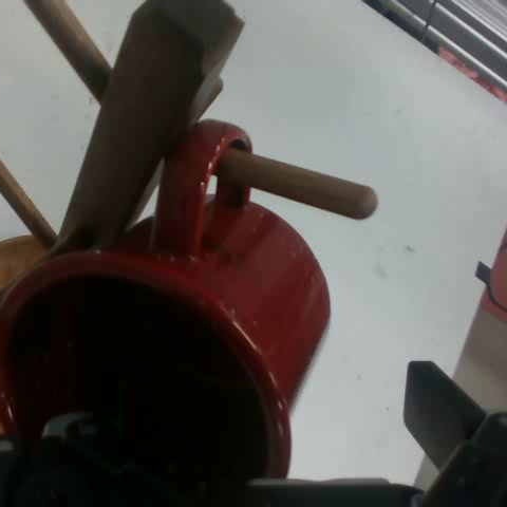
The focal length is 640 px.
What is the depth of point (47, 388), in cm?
22.6
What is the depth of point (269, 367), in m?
0.170
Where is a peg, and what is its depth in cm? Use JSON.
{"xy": [302, 187], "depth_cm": 17.2}
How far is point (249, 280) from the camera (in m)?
0.188
